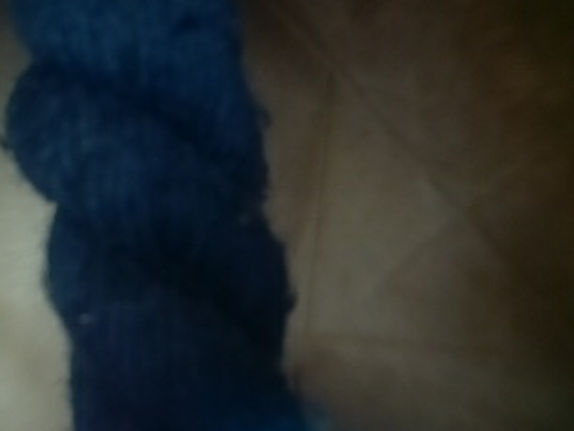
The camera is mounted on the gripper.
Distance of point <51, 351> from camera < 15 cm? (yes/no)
yes
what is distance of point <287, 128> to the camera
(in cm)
12.6 cm
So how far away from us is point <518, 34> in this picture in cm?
13.0 cm
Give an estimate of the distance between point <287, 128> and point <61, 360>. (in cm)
6.4 cm
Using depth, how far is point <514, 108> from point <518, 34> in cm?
1.4 cm
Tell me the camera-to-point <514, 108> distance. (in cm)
12.9 cm
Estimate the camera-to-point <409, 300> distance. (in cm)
12.5 cm
